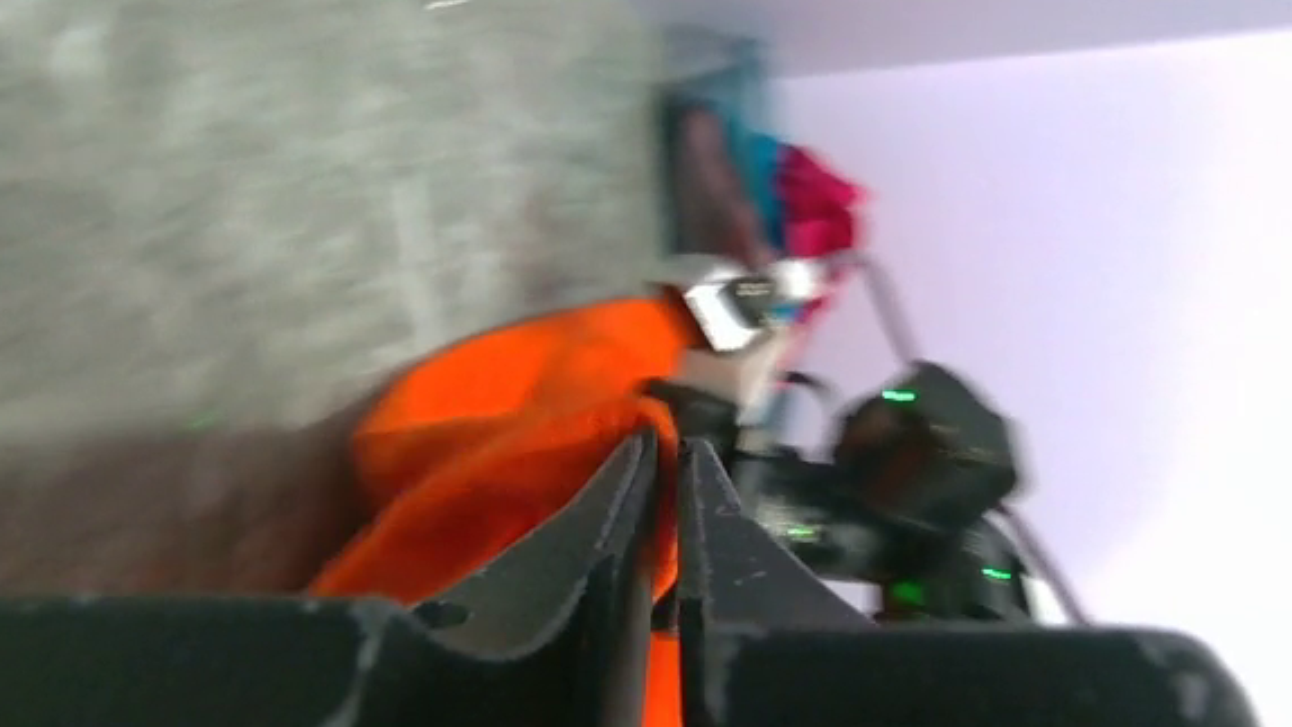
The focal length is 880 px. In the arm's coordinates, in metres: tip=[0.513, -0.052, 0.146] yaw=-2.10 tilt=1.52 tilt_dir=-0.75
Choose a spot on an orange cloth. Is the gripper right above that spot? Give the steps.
Orange cloth: at (467, 500)
Going straight down, the gripper lands at: (33, 495)
Gap right in the image ≈ 0.036 m
Gap up in the image ≈ 0.005 m
Image right, in the arm's axes = (cos(yaw), sin(yaw)) = (cos(-2.10), sin(-2.10)) = (-0.505, -0.863)
Image up, in the arm's axes = (-sin(yaw), cos(yaw)) = (0.863, -0.505)
Move = gap right · image right + gap up · image up = 0.036 · (-0.505, -0.863) + 0.005 · (0.863, -0.505) = (-0.014, -0.034) m
Target = tip + move = (0.513, -0.052) + (-0.014, -0.034) = (0.499, -0.086) m
Length of the move = √((-0.014)² + (-0.034)²) = 0.037 m
Lined up (within 0.02 m)? 0.037 ≥ 0.02, so no
